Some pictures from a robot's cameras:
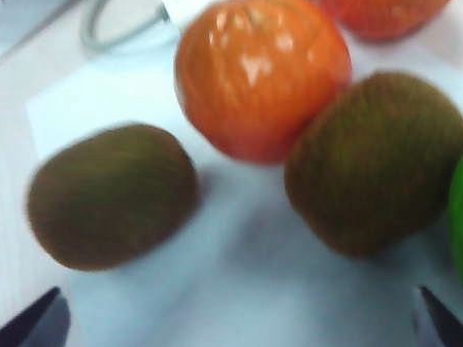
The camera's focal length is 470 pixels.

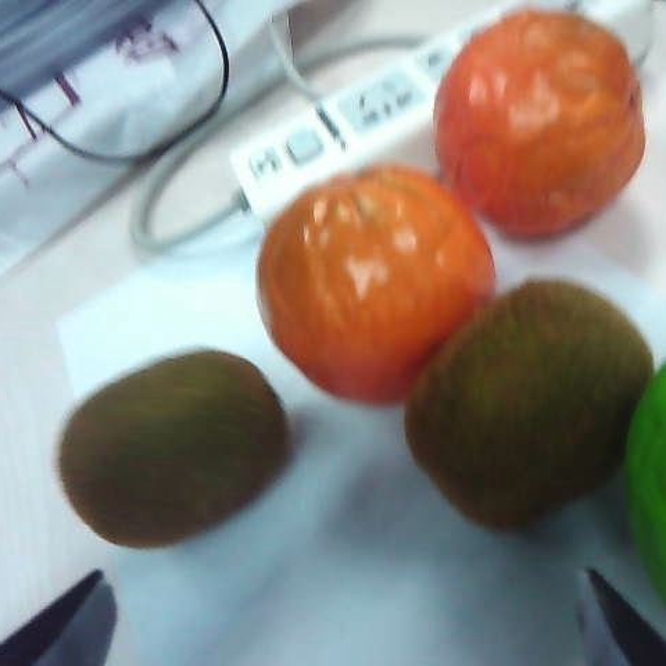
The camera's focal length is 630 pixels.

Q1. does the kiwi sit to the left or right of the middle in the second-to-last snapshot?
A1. Right.

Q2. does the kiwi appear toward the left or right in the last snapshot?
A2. Right.

